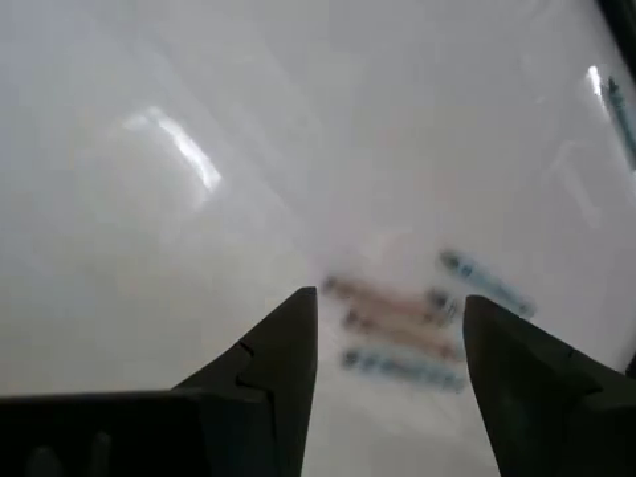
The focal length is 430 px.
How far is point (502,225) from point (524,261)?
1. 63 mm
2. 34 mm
2.

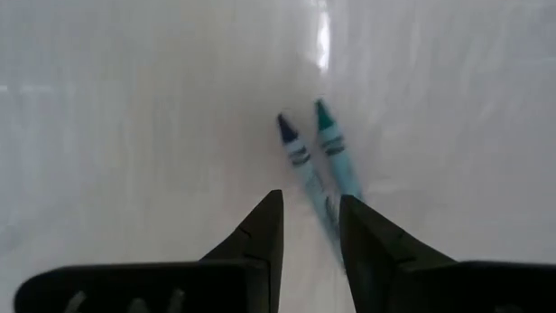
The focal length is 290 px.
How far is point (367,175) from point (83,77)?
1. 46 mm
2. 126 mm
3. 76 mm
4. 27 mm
2.

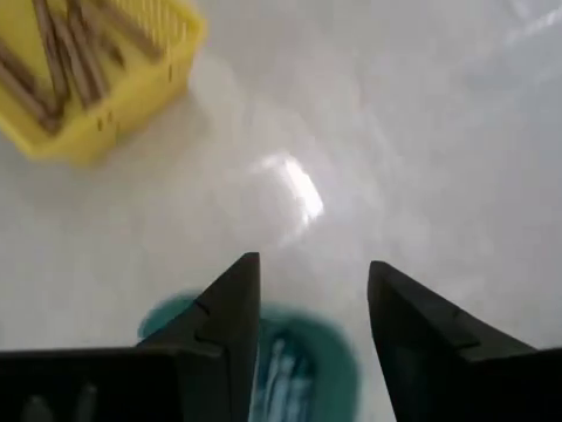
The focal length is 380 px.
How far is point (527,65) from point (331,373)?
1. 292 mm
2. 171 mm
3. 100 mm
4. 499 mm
1.

